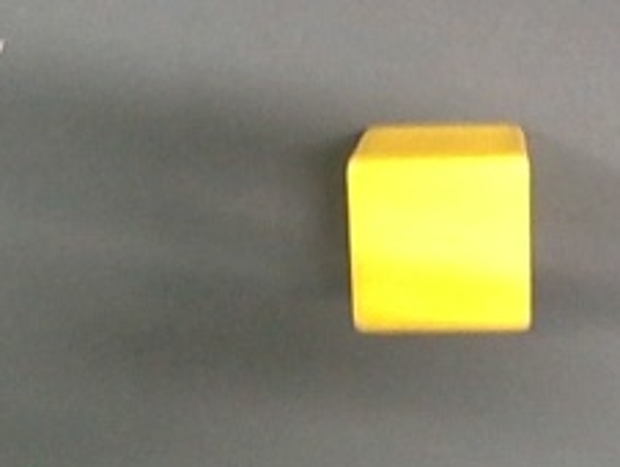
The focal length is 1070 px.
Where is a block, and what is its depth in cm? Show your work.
Position in the image: (440, 229)
Endpoints: (347, 229), (533, 229)
Size in the image = 533 - 347 = 186 px
Actual size ~ 5.1 cm
Depth = focal length * actual size / size in the image = 1070 * 5.1 / 186 = 29.3 cm
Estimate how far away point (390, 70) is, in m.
0.335
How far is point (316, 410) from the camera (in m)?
0.356
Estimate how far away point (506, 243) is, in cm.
29.1
